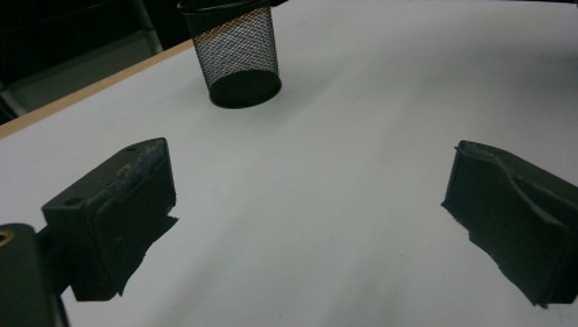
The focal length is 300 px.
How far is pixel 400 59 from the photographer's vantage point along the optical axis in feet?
1.197

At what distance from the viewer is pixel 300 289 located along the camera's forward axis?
0.156 metres

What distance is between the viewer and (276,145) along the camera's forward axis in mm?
257

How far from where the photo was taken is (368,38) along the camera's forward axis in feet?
1.419

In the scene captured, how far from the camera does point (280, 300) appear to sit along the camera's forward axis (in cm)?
15.3

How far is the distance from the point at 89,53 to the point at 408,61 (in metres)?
1.728

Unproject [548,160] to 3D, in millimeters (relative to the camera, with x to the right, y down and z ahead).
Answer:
(182, -3, 206)

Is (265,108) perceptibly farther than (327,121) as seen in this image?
Yes

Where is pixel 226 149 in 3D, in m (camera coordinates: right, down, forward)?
(-0.055, -0.013, 0.262)

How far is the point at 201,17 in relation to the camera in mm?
260

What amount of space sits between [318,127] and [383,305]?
0.540 ft

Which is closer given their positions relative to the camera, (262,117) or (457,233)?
(457,233)

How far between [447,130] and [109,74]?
1.821m

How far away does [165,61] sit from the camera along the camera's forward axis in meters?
0.454

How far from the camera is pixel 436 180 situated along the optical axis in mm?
204

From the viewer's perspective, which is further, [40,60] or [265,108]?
[40,60]

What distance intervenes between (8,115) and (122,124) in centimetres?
142.9

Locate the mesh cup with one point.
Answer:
(236,52)
